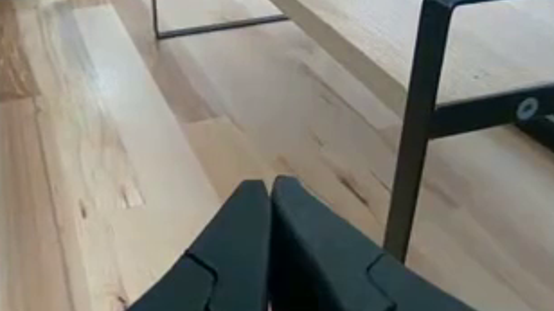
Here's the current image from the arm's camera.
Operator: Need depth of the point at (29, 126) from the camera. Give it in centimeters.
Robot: roughly 41.5 cm
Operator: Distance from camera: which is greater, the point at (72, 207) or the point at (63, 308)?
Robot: the point at (72, 207)
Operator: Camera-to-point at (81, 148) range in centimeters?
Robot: roughly 39.3 cm
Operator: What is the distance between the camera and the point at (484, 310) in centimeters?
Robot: roughly 29.4 cm
